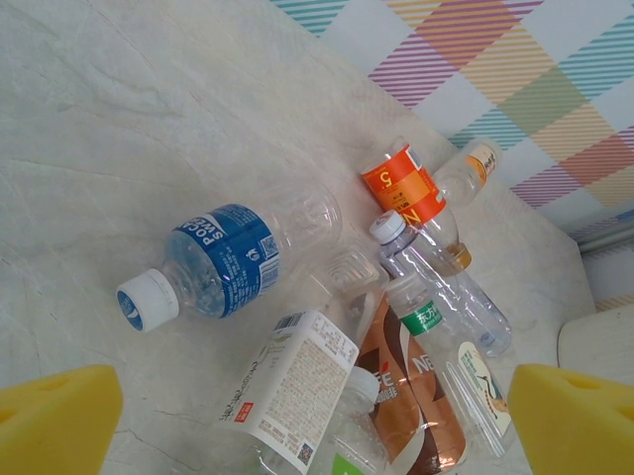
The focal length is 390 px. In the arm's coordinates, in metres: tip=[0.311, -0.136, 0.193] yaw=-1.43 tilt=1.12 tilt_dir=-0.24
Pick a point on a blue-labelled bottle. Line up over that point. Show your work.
Blue-labelled bottle: at (234, 251)
Spot straight below the gripper: (118, 431)
Error right in the image ≈ 0.025 m
Error up in the image ≈ 0.090 m
Image right, in the arm's axes = (cos(yaw), sin(yaw)) = (cos(-1.43), sin(-1.43)) = (0.140, -0.990)
Image up, in the arm's axes = (-sin(yaw), cos(yaw)) = (0.990, 0.140)
Move = error right × image right + error up × image up = 0.025 × (0.140, -0.990) + 0.090 × (0.990, 0.140) = (0.093, -0.012) m
Goal = tip + move = (0.311, -0.136) + (0.093, -0.012) = (0.404, -0.148) m
Length of the move = √(0.093² + (-0.012)²) = 0.094 m
Lined up before the move (within 0.02 m)? 0.094 ≥ 0.02, so no
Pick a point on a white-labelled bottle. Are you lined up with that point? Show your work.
White-labelled bottle: at (463, 175)
Spot straight below the gripper: (118, 431)
Error right in the image ≈ 0.314 m
Error up in the image ≈ 0.290 m
Image right, in the arm's axes = (cos(yaw), sin(yaw)) = (cos(-1.43), sin(-1.43)) = (0.140, -0.990)
Image up, in the arm's axes = (-sin(yaw), cos(yaw)) = (0.990, 0.140)
Move = error right × image right + error up × image up = 0.314 × (0.140, -0.990) + 0.290 × (0.990, 0.140) = (0.331, -0.270) m
Goal = tip + move = (0.311, -0.136) + (0.331, -0.270) = (0.642, -0.406) m
Length of the move = √(0.331² + (-0.270)²) = 0.427 m
Lined up (within 0.02 m)? 0.427 ≥ 0.02, so no
